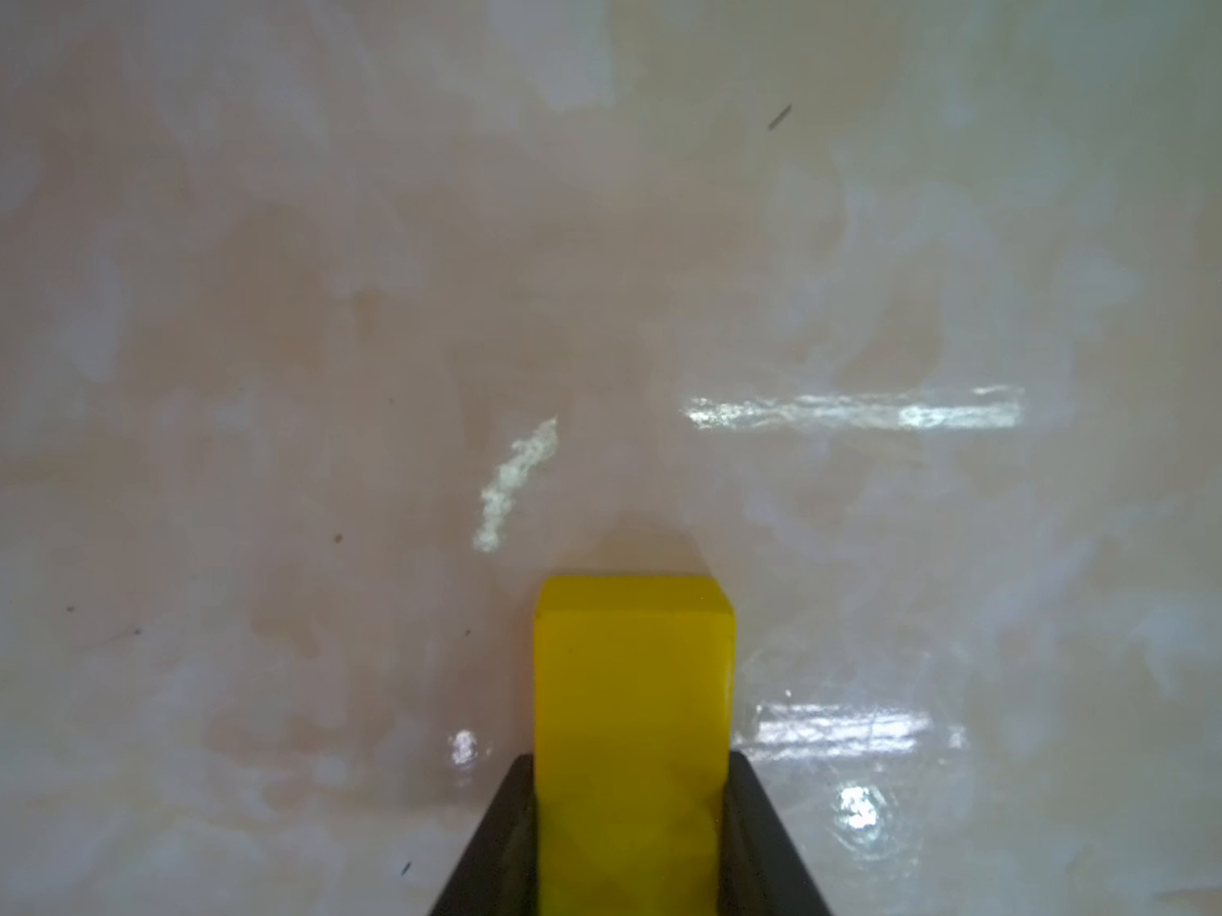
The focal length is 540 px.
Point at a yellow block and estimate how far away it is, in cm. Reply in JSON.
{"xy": [635, 638], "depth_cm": 7.9}
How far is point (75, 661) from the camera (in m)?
0.10
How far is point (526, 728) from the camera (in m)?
0.10
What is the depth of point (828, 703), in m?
0.10
